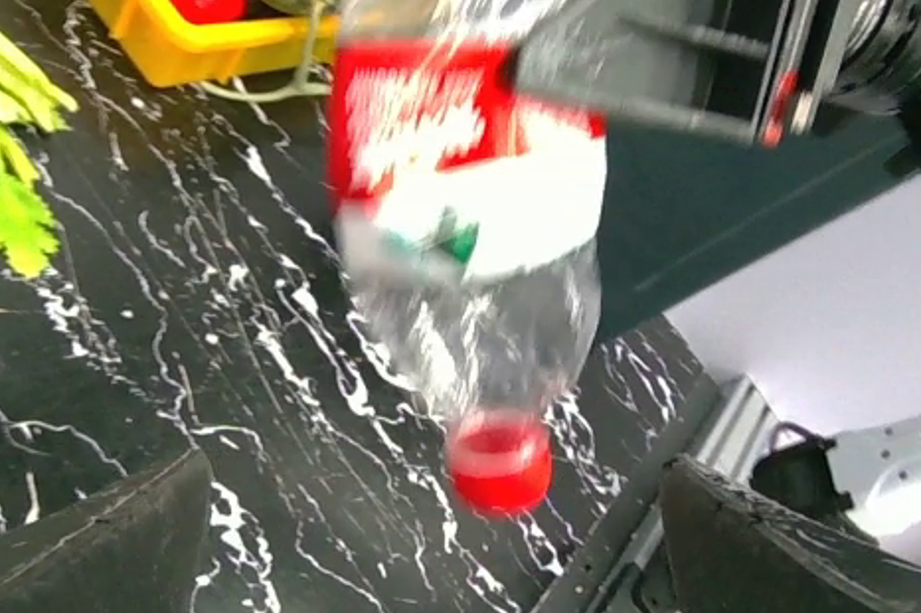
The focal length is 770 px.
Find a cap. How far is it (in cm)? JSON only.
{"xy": [497, 451], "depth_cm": 23.1}
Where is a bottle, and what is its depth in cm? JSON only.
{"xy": [465, 180], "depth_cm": 19.3}
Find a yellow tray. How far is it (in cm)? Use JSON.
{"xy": [174, 52], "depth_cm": 48.1}
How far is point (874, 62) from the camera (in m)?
0.260
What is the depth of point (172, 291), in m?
0.443
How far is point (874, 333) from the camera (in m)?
0.803
